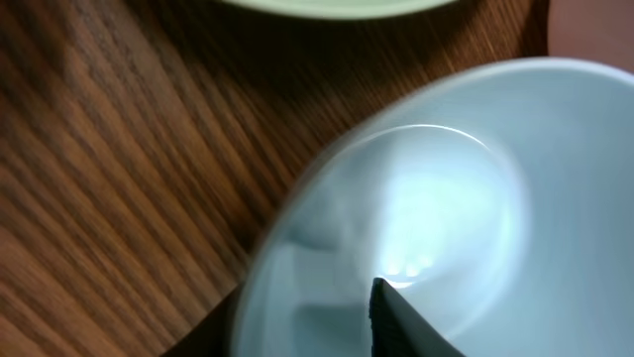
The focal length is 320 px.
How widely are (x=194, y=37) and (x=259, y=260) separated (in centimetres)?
6.8

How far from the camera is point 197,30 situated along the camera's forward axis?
8.7cm

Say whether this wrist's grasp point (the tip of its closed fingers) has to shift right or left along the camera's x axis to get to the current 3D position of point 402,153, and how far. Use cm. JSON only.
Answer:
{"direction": "right", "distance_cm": 2.7}

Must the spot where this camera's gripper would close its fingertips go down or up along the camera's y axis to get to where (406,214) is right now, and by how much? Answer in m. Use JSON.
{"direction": "up", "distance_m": 0.022}

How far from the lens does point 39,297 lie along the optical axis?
98mm

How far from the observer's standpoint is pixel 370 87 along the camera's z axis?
0.101 metres

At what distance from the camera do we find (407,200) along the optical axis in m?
0.100

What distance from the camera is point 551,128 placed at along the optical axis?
9.7 cm

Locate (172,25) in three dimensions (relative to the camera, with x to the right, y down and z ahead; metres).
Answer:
(-0.039, -0.041, 0.085)

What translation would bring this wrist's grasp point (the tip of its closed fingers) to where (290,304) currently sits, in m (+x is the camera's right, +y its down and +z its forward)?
(-0.007, 0.004, 0.002)

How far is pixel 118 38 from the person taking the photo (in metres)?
0.084

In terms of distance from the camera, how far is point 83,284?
9.9cm

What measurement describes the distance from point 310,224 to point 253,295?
0.084 feet

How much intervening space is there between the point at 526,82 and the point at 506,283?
68mm

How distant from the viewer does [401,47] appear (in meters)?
0.099

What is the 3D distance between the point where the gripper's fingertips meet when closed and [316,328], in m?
0.014

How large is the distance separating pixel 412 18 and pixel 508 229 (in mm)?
76

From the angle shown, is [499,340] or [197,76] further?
[499,340]

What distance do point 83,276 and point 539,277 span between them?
0.152m

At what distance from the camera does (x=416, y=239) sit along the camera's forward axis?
104 millimetres

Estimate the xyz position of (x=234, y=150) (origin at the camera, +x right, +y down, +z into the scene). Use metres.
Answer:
(-0.025, -0.009, 0.098)

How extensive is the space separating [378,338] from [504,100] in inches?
3.00

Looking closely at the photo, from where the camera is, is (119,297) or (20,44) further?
(119,297)

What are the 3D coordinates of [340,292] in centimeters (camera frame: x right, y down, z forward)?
(0.7, 3.6, 10.2)
